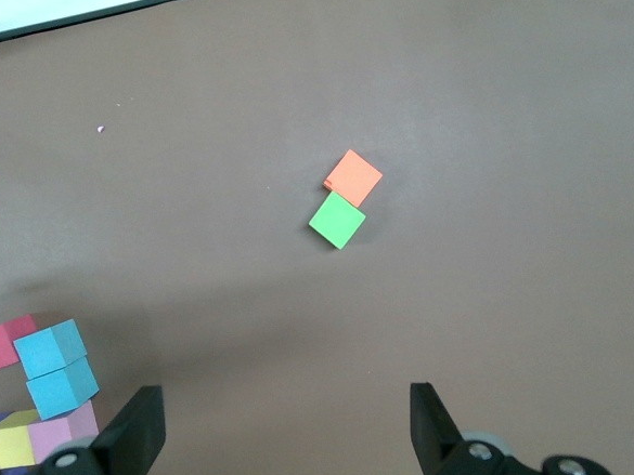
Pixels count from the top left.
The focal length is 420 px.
[request] Depth to point (67, 328), please. Answer in inches.
[reply] 25.1
[request] Distance of point (75, 363) from the lens, in inches?
[reply] 24.8
[request] I'd like the distance from the camera to point (240, 465). Answer in inches.
[reply] 26.4
